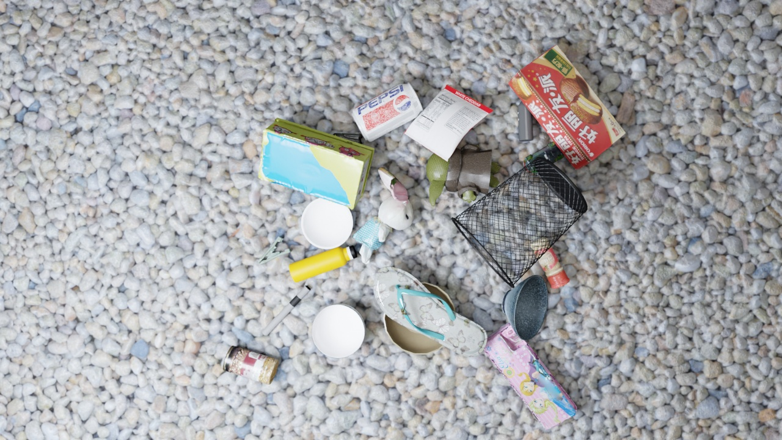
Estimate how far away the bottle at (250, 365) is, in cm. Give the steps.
Opposite edges: (225, 355), (276, 372)
Actual size across the line of sight ≈ 11.5 cm
Size in pixels = √((276 − 225)² + (372 − 355)²) = 54 px
Focal length ≈ 560 px
Distance from the camera = focal length × actual size / size in pixels = 560 × 11.5 / 54 = 119.3 cm
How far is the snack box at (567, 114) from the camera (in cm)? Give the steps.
Opposite edges: (531, 62), (601, 153)
Actual size across the line of sight ≈ 23.8 cm
Size in pixels = √((601 − 531)² + (153 − 62)²) = 115 px
Distance from the camera = focal length × actual size / size in pixels = 560 × 23.8 / 115 = 115.9 cm
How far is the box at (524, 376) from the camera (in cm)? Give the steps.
Opposite edges: (494, 333), (563, 421)
Actual size across the line of sight ≈ 23.6 cm
Size in pixels = √((563 − 494)² + (421 − 333)²) = 112 px
Distance from the camera = focal length × actual size / size in pixels = 560 × 23.6 / 112 = 118.0 cm
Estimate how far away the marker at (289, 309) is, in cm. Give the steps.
Opposite edges: (310, 286), (263, 335)
Actual size across the line of sight ≈ 14.8 cm
Size in pixels = √((310 − 263)² + (335 − 286)²) = 68 px
Distance from the camera = focal length × actual size / size in pixels = 560 × 14.8 / 68 = 121.9 cm
